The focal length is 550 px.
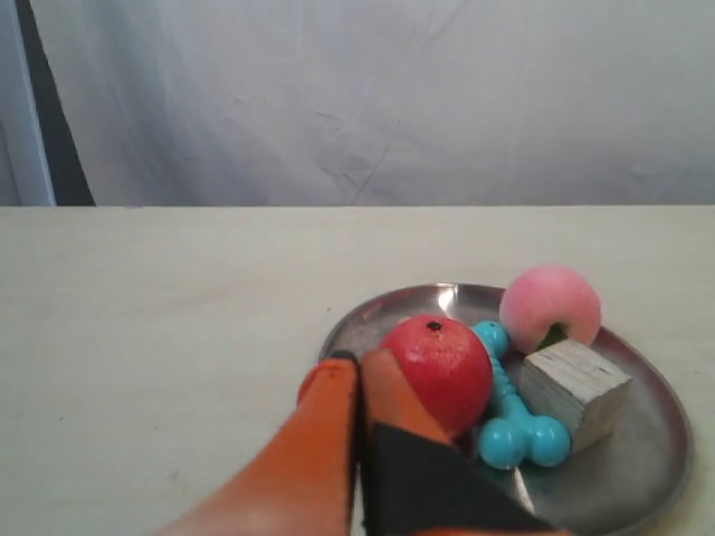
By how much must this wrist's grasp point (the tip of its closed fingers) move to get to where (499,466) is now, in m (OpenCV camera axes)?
(0.086, 0.103, 0.215)

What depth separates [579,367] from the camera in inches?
14.54

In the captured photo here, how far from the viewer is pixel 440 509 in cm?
6.4

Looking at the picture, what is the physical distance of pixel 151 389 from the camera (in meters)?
0.401

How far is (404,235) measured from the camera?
0.653 meters

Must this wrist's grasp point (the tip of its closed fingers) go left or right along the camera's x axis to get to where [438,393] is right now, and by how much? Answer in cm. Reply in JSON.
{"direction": "right", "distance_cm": 4.9}

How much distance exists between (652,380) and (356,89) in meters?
0.544

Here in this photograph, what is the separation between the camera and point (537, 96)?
815 millimetres

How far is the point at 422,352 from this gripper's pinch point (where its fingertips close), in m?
0.231

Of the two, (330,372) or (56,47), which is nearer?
(330,372)

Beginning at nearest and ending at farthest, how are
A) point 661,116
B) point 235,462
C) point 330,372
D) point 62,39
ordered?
1. point 330,372
2. point 235,462
3. point 62,39
4. point 661,116

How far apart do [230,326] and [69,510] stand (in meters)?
0.187

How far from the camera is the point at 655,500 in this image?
0.322 metres

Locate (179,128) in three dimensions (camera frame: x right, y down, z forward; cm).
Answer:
(-25.5, -16.5, 79.9)

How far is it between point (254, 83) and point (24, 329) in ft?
1.485

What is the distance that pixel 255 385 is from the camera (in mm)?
408

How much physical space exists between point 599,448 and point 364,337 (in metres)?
0.186

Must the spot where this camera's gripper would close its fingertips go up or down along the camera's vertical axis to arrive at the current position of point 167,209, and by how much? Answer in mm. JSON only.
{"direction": "up", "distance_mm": 74}

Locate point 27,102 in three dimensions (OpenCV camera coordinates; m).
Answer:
(-0.564, -0.243, 0.956)

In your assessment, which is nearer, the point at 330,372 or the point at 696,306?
the point at 330,372

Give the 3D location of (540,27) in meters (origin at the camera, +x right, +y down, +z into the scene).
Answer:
(0.256, -0.299, 0.769)

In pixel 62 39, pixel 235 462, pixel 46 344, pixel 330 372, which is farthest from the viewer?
pixel 62 39

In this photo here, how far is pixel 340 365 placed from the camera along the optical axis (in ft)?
0.346

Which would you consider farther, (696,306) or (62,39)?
(62,39)

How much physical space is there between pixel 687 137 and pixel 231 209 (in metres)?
0.702

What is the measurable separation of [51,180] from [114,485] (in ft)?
2.796

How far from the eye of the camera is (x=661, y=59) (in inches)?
31.55
